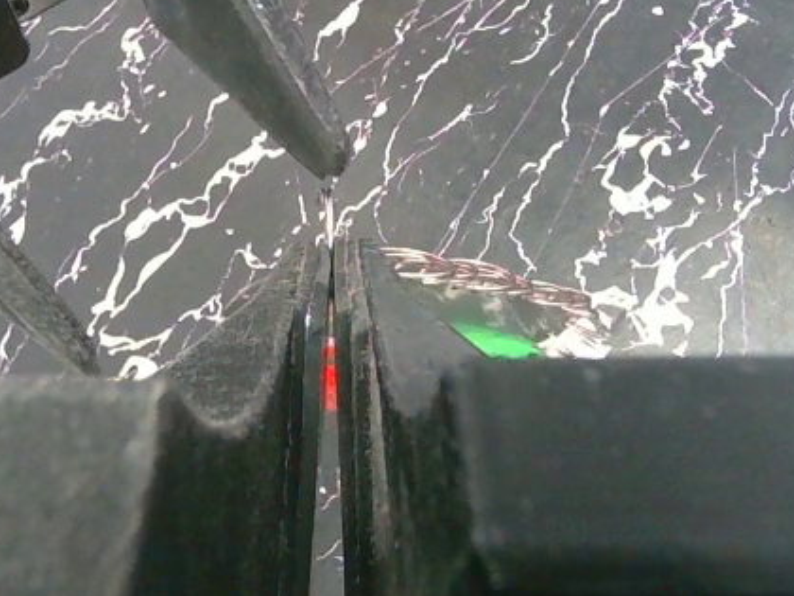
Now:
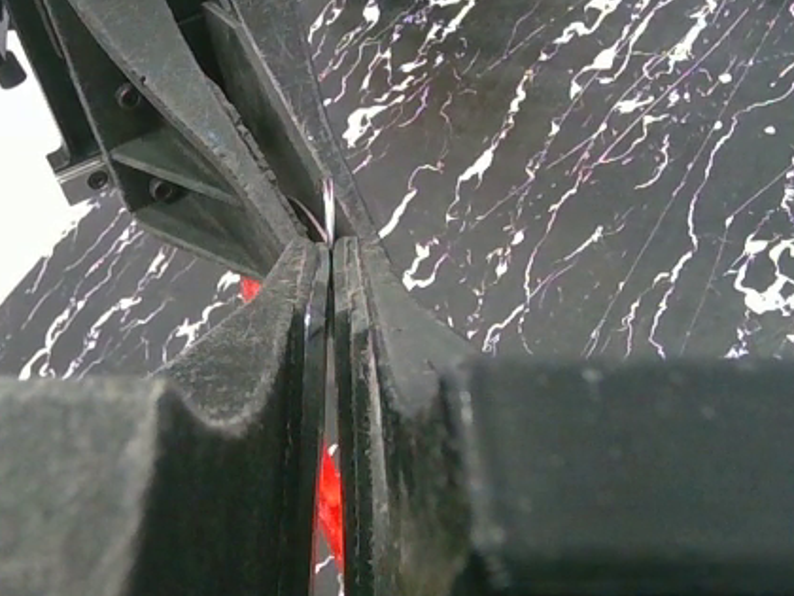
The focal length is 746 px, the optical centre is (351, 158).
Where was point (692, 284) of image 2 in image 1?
[559, 177]
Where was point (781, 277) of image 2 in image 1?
[649, 176]
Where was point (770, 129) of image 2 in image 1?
[657, 10]
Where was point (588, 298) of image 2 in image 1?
[451, 184]
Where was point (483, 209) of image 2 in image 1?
[343, 72]
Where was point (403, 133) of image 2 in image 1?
out of view
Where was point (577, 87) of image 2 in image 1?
out of view
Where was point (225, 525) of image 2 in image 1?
on the gripper
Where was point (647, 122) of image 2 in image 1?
out of view
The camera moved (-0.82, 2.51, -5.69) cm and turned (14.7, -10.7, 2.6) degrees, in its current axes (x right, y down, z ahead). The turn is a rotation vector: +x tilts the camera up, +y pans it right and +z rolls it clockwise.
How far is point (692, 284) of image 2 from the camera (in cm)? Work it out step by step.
In image 1: (559, 177)
Lens distortion: small
Corrected for the turn = (559, 177) rotated by (-14.7, 10.7, -2.6) degrees = (738, 370)
Shift in y = 370 − 284 = 86 px
Pixels from centre = 370 − 158 = 212 px
Depth = (focal length × move down − pixels from centre × move ahead) ÷ shift = (746 × 2.51 − 212 × (-5.69)) ÷ 86 = (1872.46 − (-1206.28)) ÷ 86 = 3078.74 ÷ 86 = 35.8 cm
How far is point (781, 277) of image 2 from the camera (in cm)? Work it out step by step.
In image 1: (649, 176)
Lens distortion: small
Corrected for the turn = (649, 176) rotated by (-14.7, 10.7, -2.6) degrees = (848, 367)
Shift in y = 367 − 277 = 90 px
Pixels from centre = 367 − 158 = 209 px
Depth = (focal length × move down − pixels from centre × move ahead) ÷ shift = (746 × 2.51 − 209 × (-5.69)) ÷ 90 = (1872.46 − (-1189.21)) ÷ 90 = 3061.67 ÷ 90 = 34.0 cm
